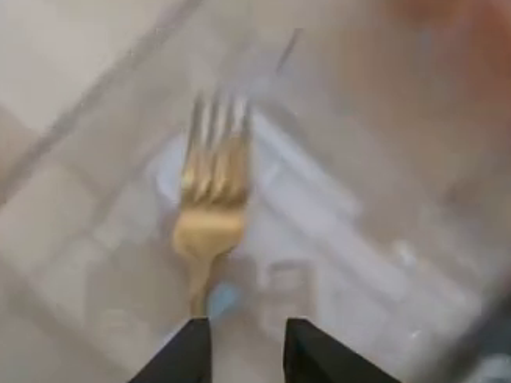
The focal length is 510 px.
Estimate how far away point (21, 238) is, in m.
0.212
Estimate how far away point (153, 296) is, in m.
0.214
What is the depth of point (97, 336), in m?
0.215
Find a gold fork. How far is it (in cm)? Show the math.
Location: (214, 197)
Opposite edges: (180, 199), (246, 209)
Span in pixels = sqrt((246 - 180)^2 + (209 - 199)^2) = 67 px
Real span ≈ 2.7 cm
Depth = focal length * real span / span in pixels = 510 * 2.7 / 67 = 20.6 cm
